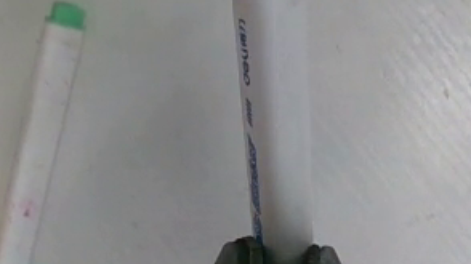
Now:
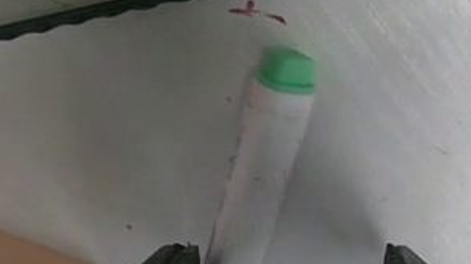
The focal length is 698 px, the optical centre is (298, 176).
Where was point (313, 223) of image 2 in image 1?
[91, 123]
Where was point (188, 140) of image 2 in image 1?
[11, 67]
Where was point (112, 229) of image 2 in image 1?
out of view
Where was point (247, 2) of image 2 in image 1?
out of view
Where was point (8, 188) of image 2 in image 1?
out of view
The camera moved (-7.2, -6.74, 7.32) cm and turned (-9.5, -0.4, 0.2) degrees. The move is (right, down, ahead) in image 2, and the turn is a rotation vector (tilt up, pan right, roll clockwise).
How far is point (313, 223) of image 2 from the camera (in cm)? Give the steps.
In image 1: (91, 123)
Lens distortion: small
Without the rotation = (91, 123) rotated by (9.5, 0.4, -0.2) degrees = (90, 5)
Disparity in x = 90 − 313 = -223 px
Pixels from centre = 90 − 298 = -208 px
Depth = (focal length × move right − pixels from centre × move ahead) / disparity = (698 × (-7.2) − (-208) × 7.32) / (-223) = (-5025.6 − (-1522.56)) / (-223) = -3503.04 / (-223) = 15.7 cm
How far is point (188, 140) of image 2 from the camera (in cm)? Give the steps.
In image 1: (11, 67)
Lens distortion: small
Without the rotation = (11, 67) rotated by (9.5, 0.4, -0.2) degrees = (4, -54)
Disparity in y = -54 − 140 = -194 px
Pixels from centre = -54 − 176 = -230 px
Depth = (focal length × move down − pixels from centre × move ahead) / disparity = (698 × (-6.74) − (-230) × 7.32) / (-194) = (-4704.52 − (-1683.6)) / (-194) = -3020.92 / (-194) = 15.6 cm
